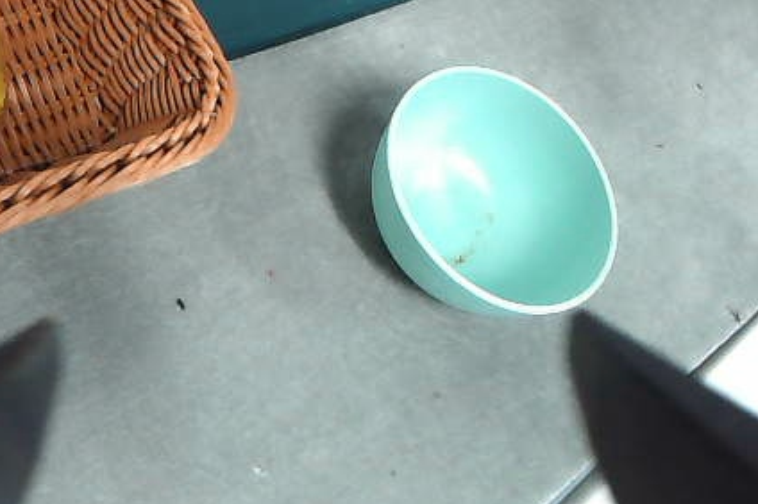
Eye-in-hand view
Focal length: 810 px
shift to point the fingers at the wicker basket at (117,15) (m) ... left: 0.085, up: 0.001
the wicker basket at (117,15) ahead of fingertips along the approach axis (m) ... 0.233
